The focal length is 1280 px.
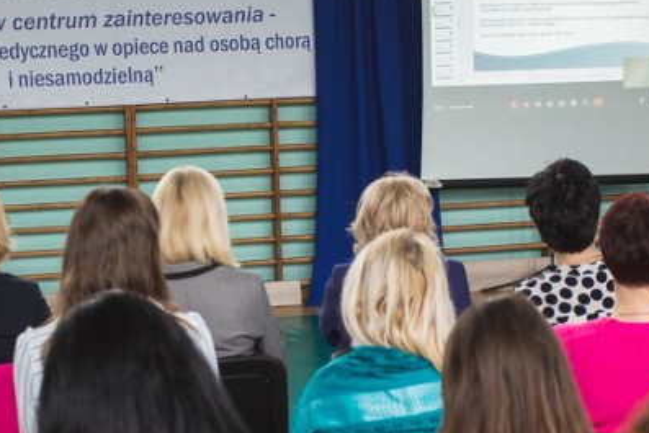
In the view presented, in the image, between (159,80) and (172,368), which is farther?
(159,80)

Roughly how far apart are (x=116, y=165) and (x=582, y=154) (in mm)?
3239

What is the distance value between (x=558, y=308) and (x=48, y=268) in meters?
5.57

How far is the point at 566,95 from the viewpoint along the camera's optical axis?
895cm

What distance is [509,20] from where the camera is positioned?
8.79m

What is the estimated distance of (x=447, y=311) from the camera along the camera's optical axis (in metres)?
2.88

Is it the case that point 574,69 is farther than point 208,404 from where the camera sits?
Yes

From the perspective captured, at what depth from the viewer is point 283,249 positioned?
9020 mm

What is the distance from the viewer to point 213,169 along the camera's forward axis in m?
8.84

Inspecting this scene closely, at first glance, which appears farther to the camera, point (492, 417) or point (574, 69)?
point (574, 69)

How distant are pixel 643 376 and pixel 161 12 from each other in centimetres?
603

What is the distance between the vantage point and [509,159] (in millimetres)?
8964

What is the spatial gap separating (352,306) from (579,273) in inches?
42.6

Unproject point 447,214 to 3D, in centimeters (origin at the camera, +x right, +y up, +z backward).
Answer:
(89, 1, -931)

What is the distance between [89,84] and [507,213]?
3121 mm

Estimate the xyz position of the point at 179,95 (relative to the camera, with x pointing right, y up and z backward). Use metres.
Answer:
(-0.98, 0.81, -8.59)

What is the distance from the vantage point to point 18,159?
27.9 feet

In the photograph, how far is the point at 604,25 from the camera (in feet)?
29.3

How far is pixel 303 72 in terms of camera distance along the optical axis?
8.76m

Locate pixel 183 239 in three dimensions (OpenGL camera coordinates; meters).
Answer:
(-0.43, -0.07, -3.92)

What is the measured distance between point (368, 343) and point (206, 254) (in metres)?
1.17
